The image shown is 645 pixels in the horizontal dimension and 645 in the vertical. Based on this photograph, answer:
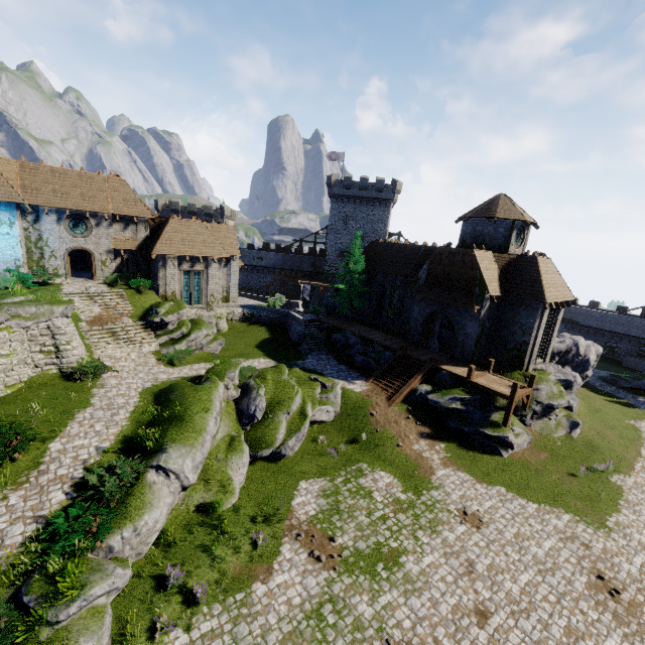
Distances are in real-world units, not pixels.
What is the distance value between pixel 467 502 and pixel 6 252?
34.0 m

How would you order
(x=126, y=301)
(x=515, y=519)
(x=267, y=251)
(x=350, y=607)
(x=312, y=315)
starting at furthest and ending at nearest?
(x=267, y=251), (x=312, y=315), (x=126, y=301), (x=515, y=519), (x=350, y=607)

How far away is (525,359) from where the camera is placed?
25.4m

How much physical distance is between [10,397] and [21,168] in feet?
63.8

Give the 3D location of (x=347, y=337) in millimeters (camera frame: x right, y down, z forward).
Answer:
(2357, 1395, 30781)

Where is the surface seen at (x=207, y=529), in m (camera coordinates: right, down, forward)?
(-4.81, 8.62, 13.43)

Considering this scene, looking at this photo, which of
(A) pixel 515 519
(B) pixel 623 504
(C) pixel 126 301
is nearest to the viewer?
(A) pixel 515 519

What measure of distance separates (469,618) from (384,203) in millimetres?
50016

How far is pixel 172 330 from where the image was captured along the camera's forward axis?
26.0 meters

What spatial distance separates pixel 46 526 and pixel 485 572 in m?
16.7

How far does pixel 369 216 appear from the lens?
2058 inches

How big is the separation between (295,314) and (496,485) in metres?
22.6

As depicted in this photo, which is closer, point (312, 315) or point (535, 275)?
point (535, 275)

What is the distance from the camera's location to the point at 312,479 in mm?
17594

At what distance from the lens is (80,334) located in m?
22.4

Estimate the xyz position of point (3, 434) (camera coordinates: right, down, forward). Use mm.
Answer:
(-13491, 4753, 13641)

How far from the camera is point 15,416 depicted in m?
15.3

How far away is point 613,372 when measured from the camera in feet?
137

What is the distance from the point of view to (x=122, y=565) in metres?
10.4

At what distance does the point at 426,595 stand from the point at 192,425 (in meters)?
11.9

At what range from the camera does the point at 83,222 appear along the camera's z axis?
27.6 meters

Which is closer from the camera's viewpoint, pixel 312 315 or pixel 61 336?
pixel 61 336

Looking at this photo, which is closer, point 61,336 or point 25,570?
point 25,570
